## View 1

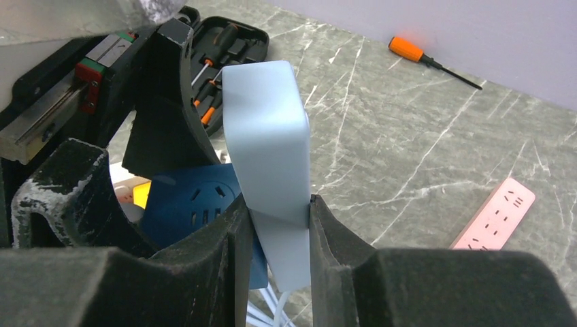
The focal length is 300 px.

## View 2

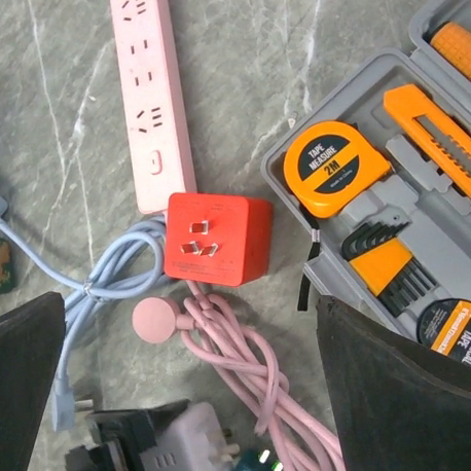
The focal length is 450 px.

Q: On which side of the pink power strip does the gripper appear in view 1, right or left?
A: left
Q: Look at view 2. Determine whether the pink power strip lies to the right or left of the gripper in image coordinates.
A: left
